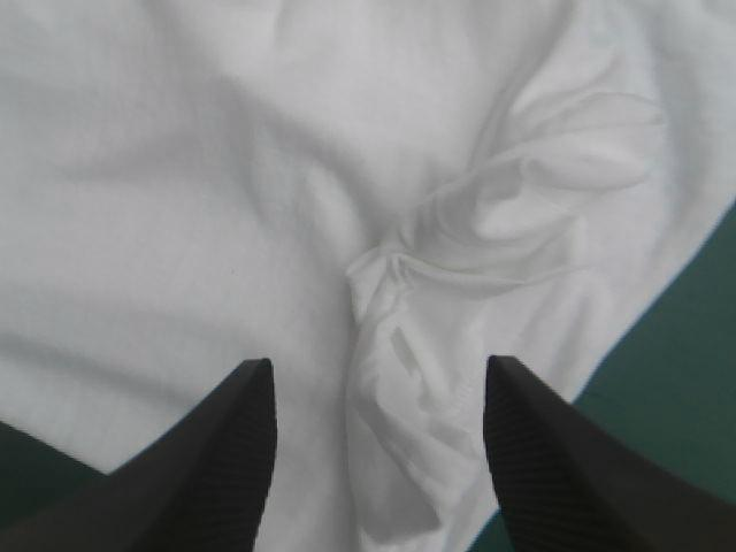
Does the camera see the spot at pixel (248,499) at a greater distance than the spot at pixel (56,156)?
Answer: no
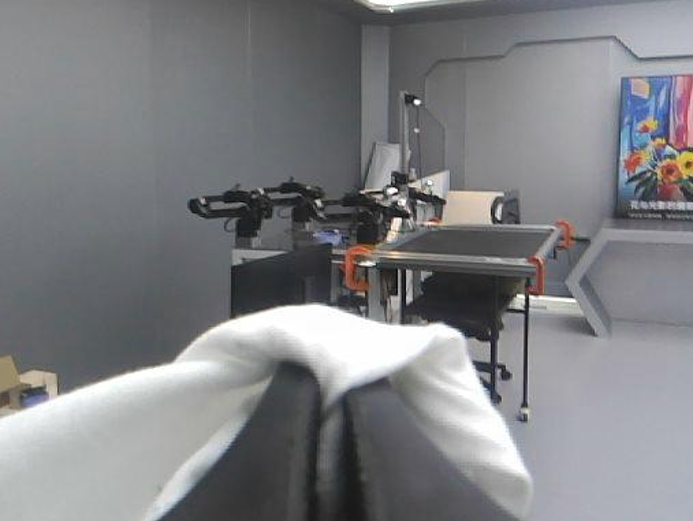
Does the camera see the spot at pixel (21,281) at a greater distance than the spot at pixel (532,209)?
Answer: no
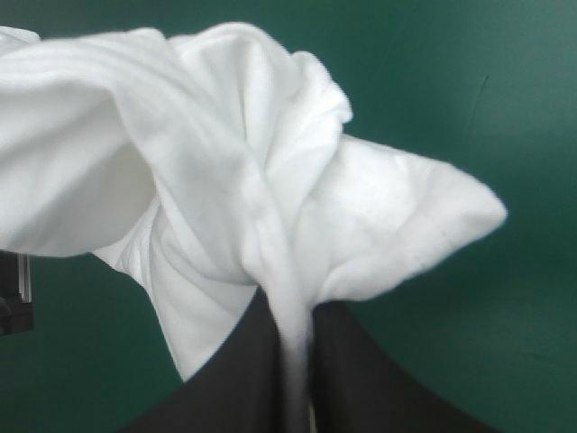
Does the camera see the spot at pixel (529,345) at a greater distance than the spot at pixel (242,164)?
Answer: yes
